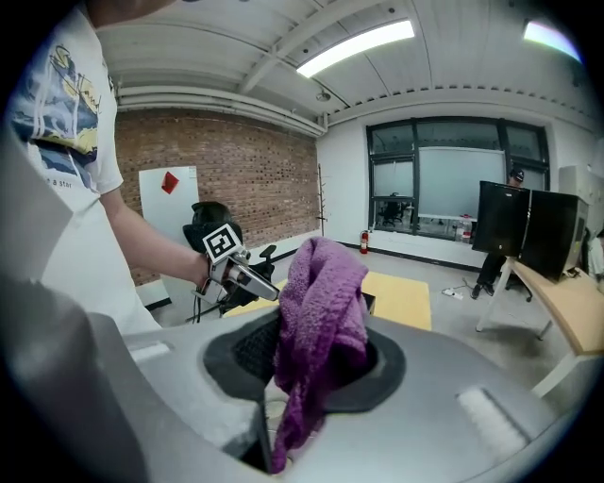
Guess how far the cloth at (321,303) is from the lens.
7.1 centimeters.

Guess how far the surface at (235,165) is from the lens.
166.5 centimeters.

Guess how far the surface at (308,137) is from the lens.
248.5 centimeters.

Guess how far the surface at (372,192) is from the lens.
250.3 centimeters.

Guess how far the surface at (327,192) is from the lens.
283.8 centimeters.

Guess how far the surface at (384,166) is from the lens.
226.8 centimeters.

